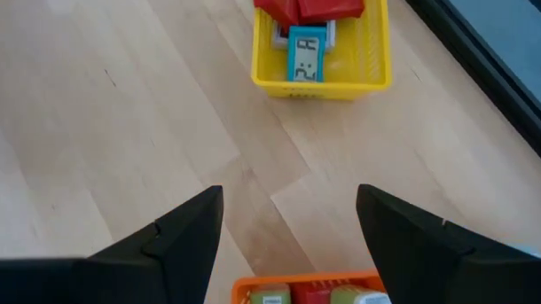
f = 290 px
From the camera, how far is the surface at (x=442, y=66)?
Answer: 29.8 cm
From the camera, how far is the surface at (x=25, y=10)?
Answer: 30.4 cm
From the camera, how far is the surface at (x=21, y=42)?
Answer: 29.6 cm
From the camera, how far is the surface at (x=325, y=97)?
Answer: 27.8 cm
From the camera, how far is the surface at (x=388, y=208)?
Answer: 8.4 cm
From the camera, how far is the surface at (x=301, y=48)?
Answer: 27.2 cm
